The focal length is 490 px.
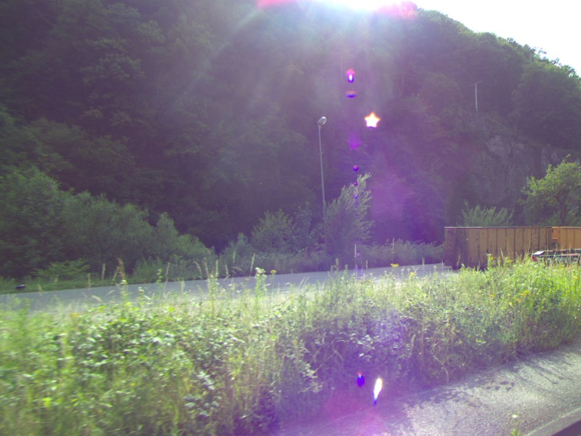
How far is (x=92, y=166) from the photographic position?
2636 inches

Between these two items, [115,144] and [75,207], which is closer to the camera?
[75,207]

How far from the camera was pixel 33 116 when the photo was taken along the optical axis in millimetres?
79657

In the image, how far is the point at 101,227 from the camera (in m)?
29.8

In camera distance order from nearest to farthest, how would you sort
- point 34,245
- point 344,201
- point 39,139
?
point 344,201
point 34,245
point 39,139

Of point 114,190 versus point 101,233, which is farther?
point 114,190

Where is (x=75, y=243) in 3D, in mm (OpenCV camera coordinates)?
(-11910, 1366, 29115)

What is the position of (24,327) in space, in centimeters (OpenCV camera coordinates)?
(-573, 232, 1147)

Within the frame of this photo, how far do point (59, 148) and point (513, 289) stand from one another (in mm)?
73091

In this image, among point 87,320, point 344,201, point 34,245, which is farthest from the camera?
point 34,245

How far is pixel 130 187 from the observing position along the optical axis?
272 ft

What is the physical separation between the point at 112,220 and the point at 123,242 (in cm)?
142

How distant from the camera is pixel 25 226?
2827 cm

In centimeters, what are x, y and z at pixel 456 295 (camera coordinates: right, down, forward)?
(227, 102, 639)

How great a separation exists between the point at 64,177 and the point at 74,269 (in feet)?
142

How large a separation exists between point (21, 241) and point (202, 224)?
49122 mm

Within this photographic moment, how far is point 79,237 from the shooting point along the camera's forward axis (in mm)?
28474

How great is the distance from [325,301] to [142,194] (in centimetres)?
6906

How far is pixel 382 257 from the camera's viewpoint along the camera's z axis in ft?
93.6

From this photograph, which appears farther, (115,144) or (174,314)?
(115,144)

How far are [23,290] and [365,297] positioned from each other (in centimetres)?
1667

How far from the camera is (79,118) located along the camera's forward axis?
3079 inches

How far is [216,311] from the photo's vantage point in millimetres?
12420
